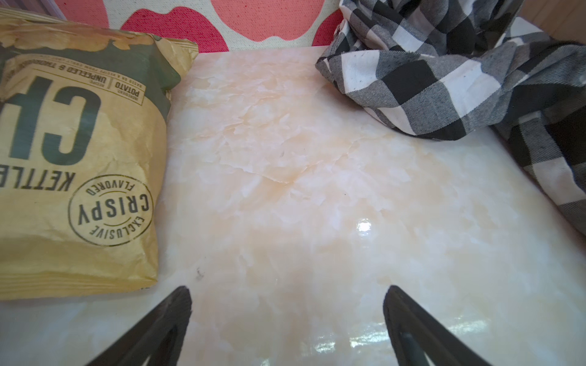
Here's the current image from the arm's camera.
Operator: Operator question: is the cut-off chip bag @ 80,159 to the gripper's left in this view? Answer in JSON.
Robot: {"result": true}
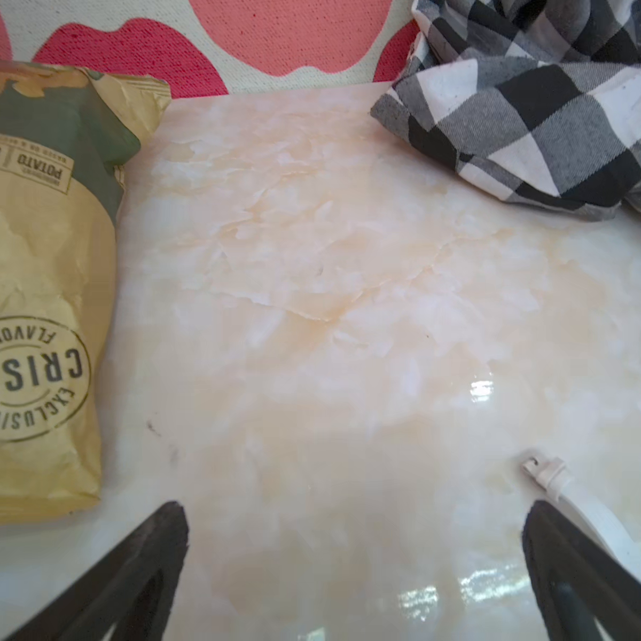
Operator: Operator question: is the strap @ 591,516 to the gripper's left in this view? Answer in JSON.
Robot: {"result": false}
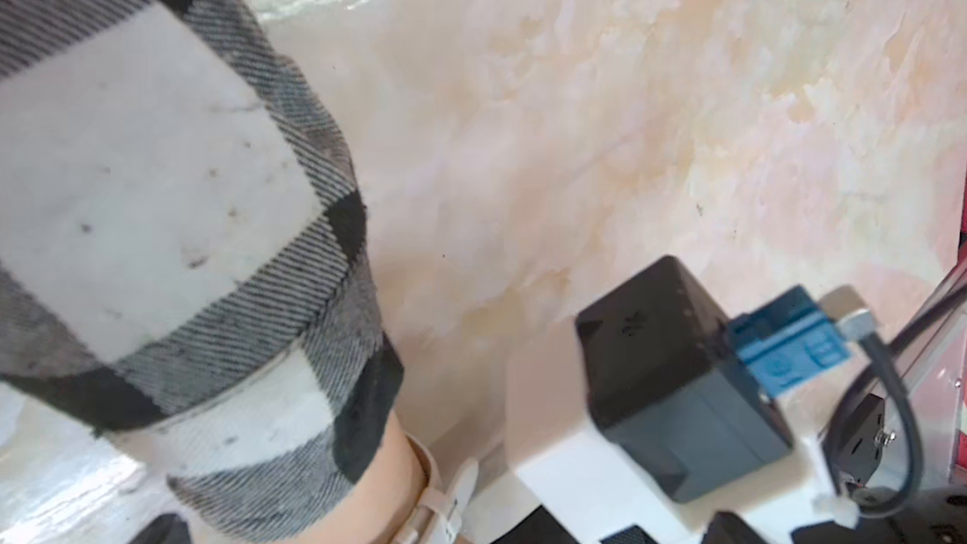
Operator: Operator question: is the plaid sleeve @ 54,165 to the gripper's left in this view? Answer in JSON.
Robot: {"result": true}
